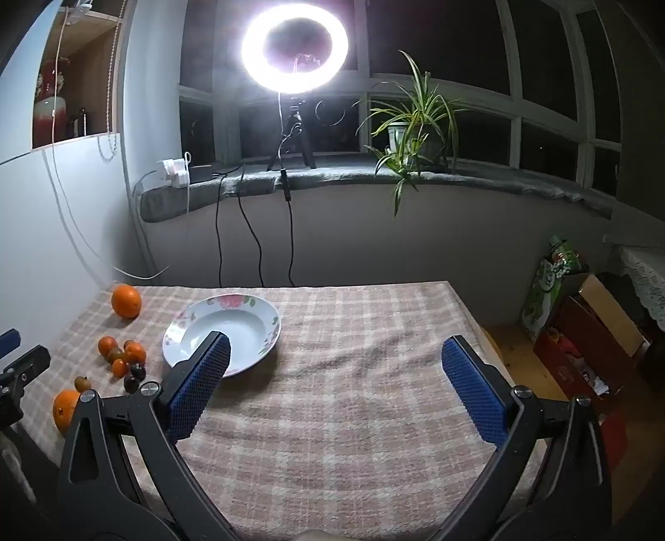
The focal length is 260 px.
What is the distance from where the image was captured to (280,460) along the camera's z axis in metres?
0.190

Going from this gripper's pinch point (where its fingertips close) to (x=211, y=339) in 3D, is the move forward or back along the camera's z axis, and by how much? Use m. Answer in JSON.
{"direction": "back", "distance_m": 0.033}

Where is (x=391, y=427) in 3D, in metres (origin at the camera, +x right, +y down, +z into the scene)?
(0.059, 0.172, 0.224)

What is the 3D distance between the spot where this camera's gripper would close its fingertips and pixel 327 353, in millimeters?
222

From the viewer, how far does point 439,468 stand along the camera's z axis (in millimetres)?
170

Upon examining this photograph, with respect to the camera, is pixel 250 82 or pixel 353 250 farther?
pixel 250 82

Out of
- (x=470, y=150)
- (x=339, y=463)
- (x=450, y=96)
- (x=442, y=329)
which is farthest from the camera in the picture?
(x=470, y=150)

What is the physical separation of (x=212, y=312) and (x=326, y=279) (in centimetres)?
31.6

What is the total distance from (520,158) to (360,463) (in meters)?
1.663

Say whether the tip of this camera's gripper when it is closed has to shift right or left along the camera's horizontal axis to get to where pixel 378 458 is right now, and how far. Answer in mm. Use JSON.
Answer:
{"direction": "right", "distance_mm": 41}

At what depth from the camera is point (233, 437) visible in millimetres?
210

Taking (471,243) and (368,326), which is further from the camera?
(471,243)

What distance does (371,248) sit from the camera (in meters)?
0.599

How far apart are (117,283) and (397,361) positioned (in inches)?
26.50

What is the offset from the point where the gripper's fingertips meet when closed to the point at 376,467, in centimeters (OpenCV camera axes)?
(3.8, 15.5, 5.3)

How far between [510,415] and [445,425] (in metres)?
0.214

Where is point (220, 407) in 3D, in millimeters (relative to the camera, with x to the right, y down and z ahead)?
(-133, 168, 243)

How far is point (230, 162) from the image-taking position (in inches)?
47.73

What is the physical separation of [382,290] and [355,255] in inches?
6.21

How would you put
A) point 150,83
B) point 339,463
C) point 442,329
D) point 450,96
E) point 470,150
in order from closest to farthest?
point 339,463, point 442,329, point 150,83, point 450,96, point 470,150

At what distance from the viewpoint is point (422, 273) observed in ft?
2.055

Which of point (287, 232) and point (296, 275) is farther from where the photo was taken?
point (296, 275)

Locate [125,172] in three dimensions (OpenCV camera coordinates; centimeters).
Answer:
(-59.5, -25.6, 51.4)

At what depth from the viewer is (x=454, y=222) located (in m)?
0.566

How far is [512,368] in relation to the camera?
53.1cm

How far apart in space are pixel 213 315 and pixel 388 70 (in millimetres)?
1333

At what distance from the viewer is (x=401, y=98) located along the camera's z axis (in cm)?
108.3
